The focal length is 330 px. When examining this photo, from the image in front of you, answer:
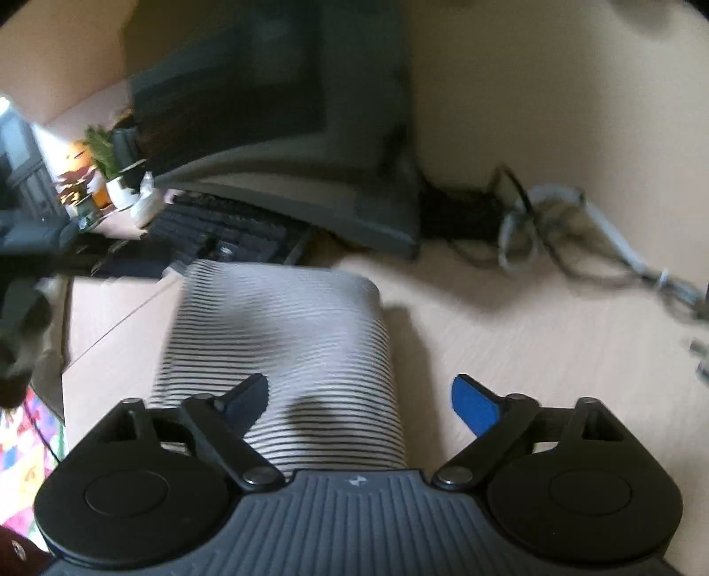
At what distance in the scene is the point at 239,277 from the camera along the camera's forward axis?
0.241 meters

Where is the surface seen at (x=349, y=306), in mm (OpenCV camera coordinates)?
(-1, 2, 225)

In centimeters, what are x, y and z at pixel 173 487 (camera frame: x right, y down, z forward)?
(-3.3, 3.4, 5.0)

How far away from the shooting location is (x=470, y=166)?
0.349m

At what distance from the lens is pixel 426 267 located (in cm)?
33.3

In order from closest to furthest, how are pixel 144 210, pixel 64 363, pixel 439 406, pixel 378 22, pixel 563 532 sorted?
pixel 563 532 < pixel 378 22 < pixel 439 406 < pixel 64 363 < pixel 144 210

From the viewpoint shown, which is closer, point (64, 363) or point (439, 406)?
point (439, 406)

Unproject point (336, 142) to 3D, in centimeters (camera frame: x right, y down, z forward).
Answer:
(-1.0, -10.8, 21.4)

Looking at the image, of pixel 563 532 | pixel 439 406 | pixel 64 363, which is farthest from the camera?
pixel 64 363

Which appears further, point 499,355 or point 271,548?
point 499,355

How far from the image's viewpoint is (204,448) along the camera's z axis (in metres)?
0.069

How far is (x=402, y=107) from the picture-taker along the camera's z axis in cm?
16.5

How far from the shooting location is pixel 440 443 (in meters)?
0.196

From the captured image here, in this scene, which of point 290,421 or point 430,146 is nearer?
point 290,421

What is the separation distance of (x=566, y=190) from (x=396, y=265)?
0.197 metres

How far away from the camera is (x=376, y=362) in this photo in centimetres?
19.7

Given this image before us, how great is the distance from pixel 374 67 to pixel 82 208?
1.131m

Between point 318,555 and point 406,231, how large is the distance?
0.190 m

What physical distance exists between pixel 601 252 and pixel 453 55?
0.846 feet

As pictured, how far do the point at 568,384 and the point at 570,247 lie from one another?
0.555 feet

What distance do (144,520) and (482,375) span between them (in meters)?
0.227

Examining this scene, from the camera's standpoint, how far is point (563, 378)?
0.685ft

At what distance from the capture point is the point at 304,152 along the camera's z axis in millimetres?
241
